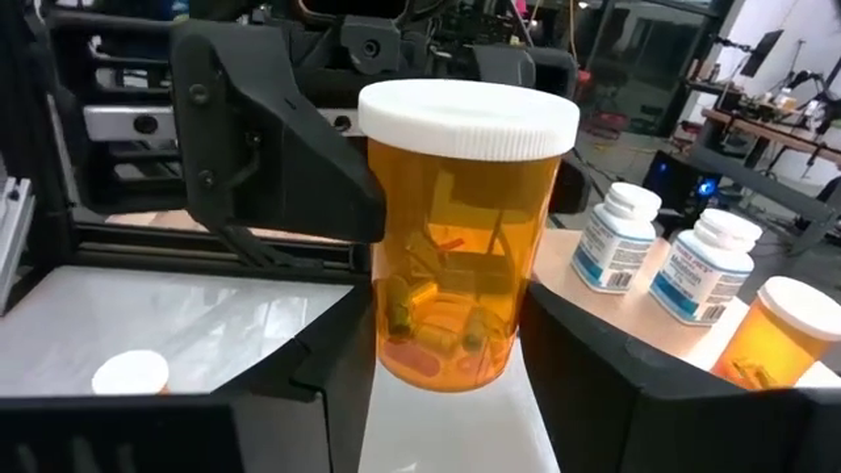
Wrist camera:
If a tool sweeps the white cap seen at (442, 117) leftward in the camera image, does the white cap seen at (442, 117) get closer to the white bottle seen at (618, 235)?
no
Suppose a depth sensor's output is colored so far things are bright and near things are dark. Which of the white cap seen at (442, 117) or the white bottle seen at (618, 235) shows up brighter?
the white bottle
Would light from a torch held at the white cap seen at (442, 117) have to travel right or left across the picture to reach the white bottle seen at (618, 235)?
right
